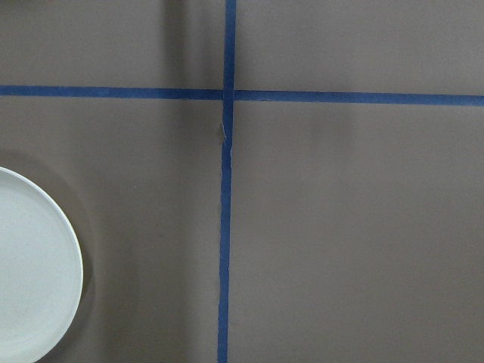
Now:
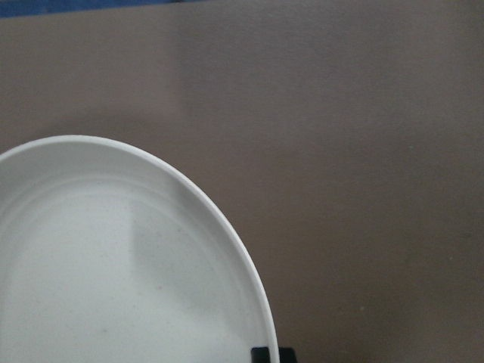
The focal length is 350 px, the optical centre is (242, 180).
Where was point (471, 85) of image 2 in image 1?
[170, 154]
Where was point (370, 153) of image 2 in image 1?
[116, 187]
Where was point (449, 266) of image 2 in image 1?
[156, 250]
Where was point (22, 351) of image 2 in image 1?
out of view
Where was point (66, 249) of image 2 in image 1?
out of view
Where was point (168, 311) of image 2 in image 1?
out of view
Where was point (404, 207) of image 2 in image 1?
[133, 217]
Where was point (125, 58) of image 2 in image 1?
out of view
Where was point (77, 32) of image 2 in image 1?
out of view
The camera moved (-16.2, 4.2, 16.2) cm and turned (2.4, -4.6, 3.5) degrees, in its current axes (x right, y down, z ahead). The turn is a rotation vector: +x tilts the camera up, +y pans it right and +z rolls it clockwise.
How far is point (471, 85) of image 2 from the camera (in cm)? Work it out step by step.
Same point in image 1: (170, 154)
Lens distortion: small
Corrected for the turn = (170, 154) rotated by (-2.4, 4.6, -3.5) degrees = (198, 172)
Disparity in x = 198 - 471 = -273 px
Pixels from centre = 198 - 242 = -44 px
Depth = (focal length * move right - pixels from centre * move ahead) / disparity = (350 * (-16.2) - (-44) * 16.2) / (-273) = (-5670 - (-712.8)) / (-273) = -4957.2 / (-273) = 18.2 cm
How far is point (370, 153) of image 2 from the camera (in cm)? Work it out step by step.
Same point in image 1: (116, 187)
Lens distortion: small
Corrected for the turn = (116, 187) rotated by (-2.4, 4.6, -3.5) degrees = (148, 208)
Disparity in x = 148 - 370 = -222 px
Pixels from centre = 148 - 242 = -94 px
Depth = (focal length * move right - pixels from centre * move ahead) / disparity = (350 * (-16.2) - (-94) * 16.2) / (-222) = (-5670 - (-1522.8)) / (-222) = -4147.2 / (-222) = 18.7 cm
